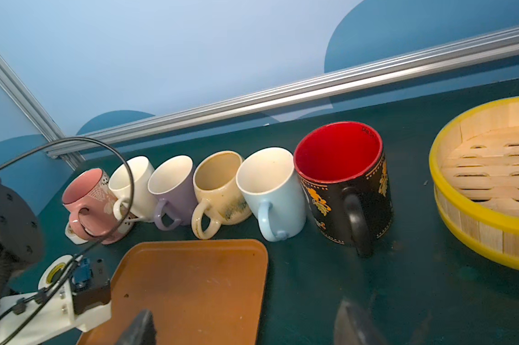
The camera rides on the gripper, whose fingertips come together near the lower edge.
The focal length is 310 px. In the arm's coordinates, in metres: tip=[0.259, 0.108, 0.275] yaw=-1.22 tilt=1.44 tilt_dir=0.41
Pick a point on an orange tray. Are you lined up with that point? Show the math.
Orange tray: at (198, 281)
Going straight down, the gripper lands: below the image
Offset right in the image ≈ -0.157 m
Offset up in the image ≈ 0.215 m
Image right, in the arm's axes = (cos(yaw), sin(yaw)) = (cos(-1.22), sin(-1.22)) = (0.344, -0.939)
Image up, in the arm's axes = (-sin(yaw), cos(yaw)) = (0.939, 0.344)
Move = offset right × image right + offset up × image up = -0.157 × (0.344, -0.939) + 0.215 × (0.939, 0.344) = (0.148, 0.221) m
New position = tip + move = (0.259, 0.108) + (0.148, 0.221) = (0.407, 0.329) m
Length of the move = √(0.148² + 0.221²) = 0.266 m
Lined up (within 0.02 m)? 0.266 ≥ 0.02, so no
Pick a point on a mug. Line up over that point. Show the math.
Mug: at (340, 164)
Going straight down, the gripper lands: below the image
Offset right in the image ≈ 0.081 m
Offset up in the image ≈ 0.293 m
Image right, in the arm's axes = (cos(yaw), sin(yaw)) = (cos(-1.22), sin(-1.22)) = (0.344, -0.939)
Image up, in the arm's axes = (-sin(yaw), cos(yaw)) = (0.939, 0.344)
Move = offset right × image right + offset up × image up = 0.081 × (0.344, -0.939) + 0.293 × (0.939, 0.344) = (0.303, 0.025) m
New position = tip + move = (0.259, 0.108) + (0.303, 0.025) = (0.562, 0.133) m
Length of the move = √(0.303² + 0.025²) = 0.304 m
Already lined up (within 0.02 m)? 0.304 ≥ 0.02, so no
